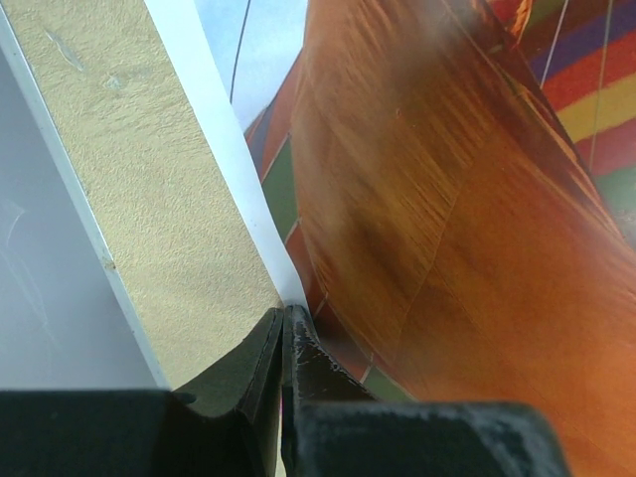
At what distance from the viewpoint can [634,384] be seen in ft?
0.411

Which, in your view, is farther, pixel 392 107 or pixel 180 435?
pixel 392 107

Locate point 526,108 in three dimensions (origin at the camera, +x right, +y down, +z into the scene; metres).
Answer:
(0.048, -0.030, 0.099)

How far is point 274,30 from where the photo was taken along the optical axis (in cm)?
10.6

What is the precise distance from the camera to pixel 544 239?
0.115 metres

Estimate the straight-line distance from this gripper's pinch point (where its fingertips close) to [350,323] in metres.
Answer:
0.022

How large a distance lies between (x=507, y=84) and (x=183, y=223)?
0.340ft

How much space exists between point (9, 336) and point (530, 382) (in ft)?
0.681

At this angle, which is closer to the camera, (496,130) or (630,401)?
(496,130)

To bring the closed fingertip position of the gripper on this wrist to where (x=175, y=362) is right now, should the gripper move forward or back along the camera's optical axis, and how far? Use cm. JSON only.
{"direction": "forward", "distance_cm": 3.6}

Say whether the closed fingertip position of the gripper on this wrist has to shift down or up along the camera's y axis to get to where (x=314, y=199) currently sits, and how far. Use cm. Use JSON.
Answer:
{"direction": "up", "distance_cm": 3.8}

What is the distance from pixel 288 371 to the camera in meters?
0.089

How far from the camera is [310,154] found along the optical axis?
12.1 centimetres

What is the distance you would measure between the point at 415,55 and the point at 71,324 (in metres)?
0.201

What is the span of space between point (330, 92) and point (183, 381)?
14.4 cm

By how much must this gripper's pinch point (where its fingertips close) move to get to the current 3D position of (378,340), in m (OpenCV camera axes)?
(0.032, 0.009, 0.001)

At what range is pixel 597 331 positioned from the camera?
0.401 ft

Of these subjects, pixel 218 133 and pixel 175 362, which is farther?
pixel 175 362

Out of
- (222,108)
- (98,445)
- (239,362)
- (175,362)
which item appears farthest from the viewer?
(175,362)

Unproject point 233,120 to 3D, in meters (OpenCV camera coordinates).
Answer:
(-0.024, -0.034, 0.122)

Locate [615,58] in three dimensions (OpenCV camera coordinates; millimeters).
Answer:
(61, -37, 89)

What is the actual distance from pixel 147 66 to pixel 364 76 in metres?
0.061

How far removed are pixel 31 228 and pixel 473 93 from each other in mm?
187

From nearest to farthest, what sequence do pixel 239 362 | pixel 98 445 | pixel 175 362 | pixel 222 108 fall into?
1. pixel 98 445
2. pixel 239 362
3. pixel 222 108
4. pixel 175 362

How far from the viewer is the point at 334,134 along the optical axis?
0.117 m

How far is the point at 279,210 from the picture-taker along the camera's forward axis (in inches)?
5.24

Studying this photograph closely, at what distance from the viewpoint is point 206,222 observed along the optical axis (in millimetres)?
140
